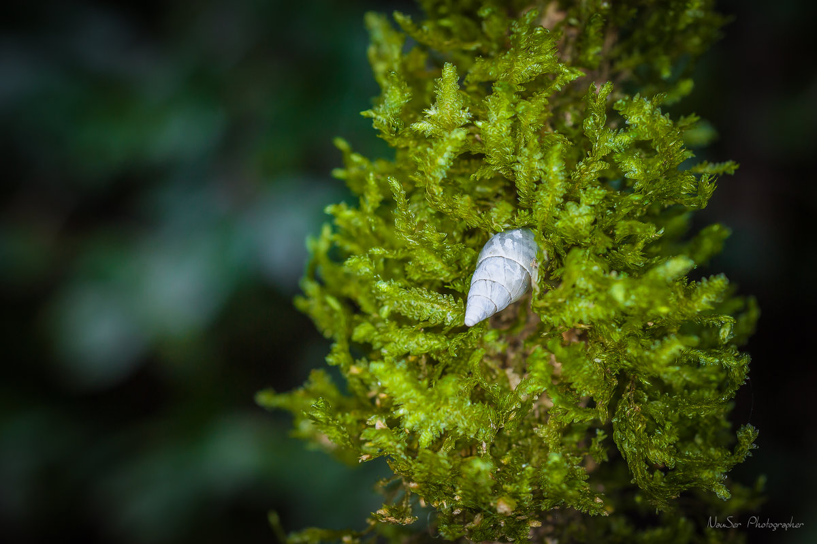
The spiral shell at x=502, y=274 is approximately 0.7 cm in width.
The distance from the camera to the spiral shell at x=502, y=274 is 6.9 cm.
